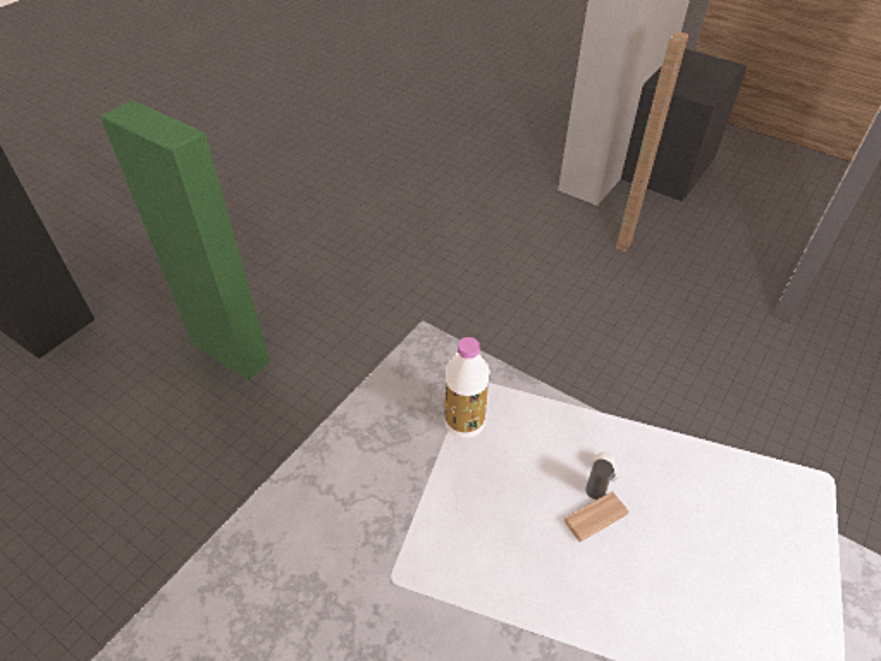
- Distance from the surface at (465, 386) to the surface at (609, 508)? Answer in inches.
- 10.7 in
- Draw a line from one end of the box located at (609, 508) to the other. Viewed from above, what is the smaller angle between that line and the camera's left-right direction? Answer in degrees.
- 29 degrees
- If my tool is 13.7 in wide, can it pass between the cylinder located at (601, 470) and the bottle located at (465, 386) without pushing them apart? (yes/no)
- No
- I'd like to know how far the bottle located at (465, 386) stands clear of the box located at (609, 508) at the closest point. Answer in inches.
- 7.5 in
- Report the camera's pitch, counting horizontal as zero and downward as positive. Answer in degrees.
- 48 degrees
